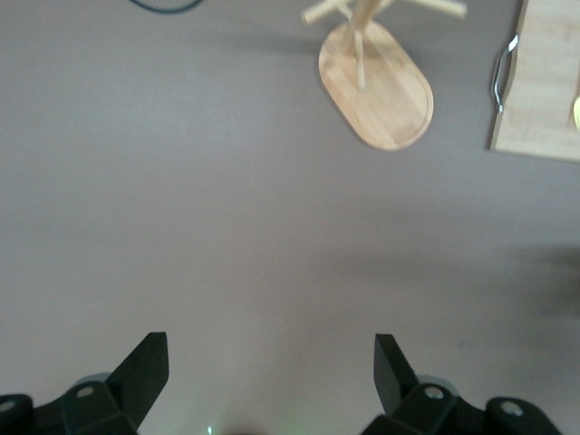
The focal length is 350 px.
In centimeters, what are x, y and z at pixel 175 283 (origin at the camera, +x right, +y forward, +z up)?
(-21.3, 63.6, -11.2)

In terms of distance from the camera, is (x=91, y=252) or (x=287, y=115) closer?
(x=287, y=115)

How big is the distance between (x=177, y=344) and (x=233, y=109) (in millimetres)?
441

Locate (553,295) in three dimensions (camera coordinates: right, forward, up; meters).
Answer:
(0.475, 0.635, -0.136)

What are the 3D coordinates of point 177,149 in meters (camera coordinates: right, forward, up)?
(-0.196, 0.595, 0.123)

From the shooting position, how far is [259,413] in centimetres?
68.1

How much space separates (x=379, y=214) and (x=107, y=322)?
1.761ft

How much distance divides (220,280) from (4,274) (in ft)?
1.297

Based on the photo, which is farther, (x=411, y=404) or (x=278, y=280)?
(x=278, y=280)

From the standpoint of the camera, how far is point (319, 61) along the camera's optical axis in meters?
0.560

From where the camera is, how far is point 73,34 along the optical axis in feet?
1.853

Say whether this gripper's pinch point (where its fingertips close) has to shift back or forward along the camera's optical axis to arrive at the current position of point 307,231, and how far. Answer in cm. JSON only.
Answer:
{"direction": "forward", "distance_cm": 45.3}

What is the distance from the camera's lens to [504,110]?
1.851 feet

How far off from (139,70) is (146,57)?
24mm

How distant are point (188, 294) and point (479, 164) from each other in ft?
1.844

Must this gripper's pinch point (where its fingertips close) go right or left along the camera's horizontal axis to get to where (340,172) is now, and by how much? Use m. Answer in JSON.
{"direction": "right", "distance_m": 0.091}

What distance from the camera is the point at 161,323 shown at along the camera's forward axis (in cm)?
65.0

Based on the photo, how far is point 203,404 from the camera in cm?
67.9

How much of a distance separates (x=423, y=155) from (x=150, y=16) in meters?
0.501

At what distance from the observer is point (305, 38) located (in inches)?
22.19

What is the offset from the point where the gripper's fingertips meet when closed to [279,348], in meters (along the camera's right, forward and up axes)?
(-0.015, 0.492, -0.176)

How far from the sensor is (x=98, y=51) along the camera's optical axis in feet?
1.866

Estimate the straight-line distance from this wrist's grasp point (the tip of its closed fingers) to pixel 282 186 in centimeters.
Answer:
45.7

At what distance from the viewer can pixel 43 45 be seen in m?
0.568
